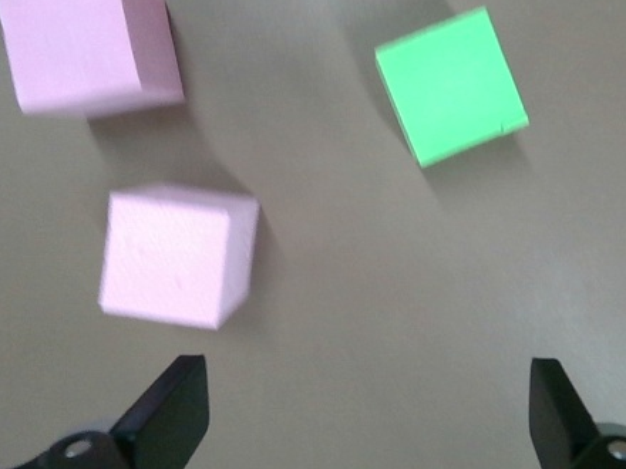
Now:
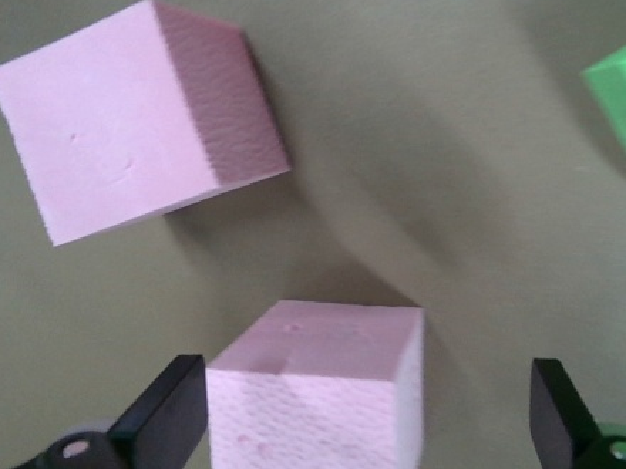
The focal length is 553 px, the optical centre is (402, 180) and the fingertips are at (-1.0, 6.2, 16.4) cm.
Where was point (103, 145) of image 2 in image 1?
[67, 50]
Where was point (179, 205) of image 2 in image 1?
[107, 105]
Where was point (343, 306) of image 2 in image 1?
[204, 188]
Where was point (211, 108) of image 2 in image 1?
[141, 40]
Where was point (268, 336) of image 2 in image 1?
[153, 189]
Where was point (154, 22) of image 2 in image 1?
out of view
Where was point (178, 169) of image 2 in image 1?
[116, 72]
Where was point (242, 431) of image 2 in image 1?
[129, 238]
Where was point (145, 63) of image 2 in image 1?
[105, 2]
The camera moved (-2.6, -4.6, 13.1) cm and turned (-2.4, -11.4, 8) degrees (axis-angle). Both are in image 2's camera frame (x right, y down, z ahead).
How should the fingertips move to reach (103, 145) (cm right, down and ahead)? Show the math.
Same point in image 1: (67, 50)
Lens distortion: small
With the camera's turn undone = (67, 50) rotated by (2.4, 11.4, -8) degrees = (186, 76)
Shift in x = 186 - 103 = 83 px
Pixels from centre = 186 - 402 = -216 px
Depth = (focal length * move right - pixels from centre * move ahead) / shift = (553 * (-2.6) - (-216) * 13.1) / 83 = (-1437.8 - (-2829.6)) / 83 = 1391.8 / 83 = 16.8 cm
Right of the camera = (x - centre x) * depth / focal length = (103 - 402) * 16.8 / 553 = -9.1 cm
Down from the camera = (y - centre y) * depth / focal length = (145 - 180) * 16.8 / 553 = -1.1 cm
From the fingertips = (right, down, depth) - fingertips = (-9.1, -1.1, 16.8) - (-1.0, 6.2, 16.4) = (-8.1, -7.3, 0.4) cm
Between the fingers? no
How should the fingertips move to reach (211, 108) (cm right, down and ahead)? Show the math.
Same point in image 1: (141, 40)
Lens distortion: small
With the camera's turn undone = (141, 40) rotated by (2.4, 11.4, -8) degrees = (246, 54)
Shift in y = 54 - 108 = -54 px
Pixels from centre = 54 - 180 = -126 px
Depth = (focal length * move down - pixels from centre * move ahead) / shift = (553 * (-4.6) - (-126) * 13.1) / (-54) = (-2543.8 - (-1650.6)) / (-54) = -893.2 / (-54) = 16.5 cm
Right of the camera = (x - centre x) * depth / focal length = (211 - 402) * 16.5 / 553 = -5.7 cm
Down from the camera = (y - centre y) * depth / focal length = (108 - 180) * 16.5 / 553 = -2.1 cm
From the fingertips = (right, down, depth) - fingertips = (-5.7, -2.1, 16.5) - (-1.0, 6.2, 16.4) = (-4.7, -8.3, 0.1) cm
Between the fingers? no
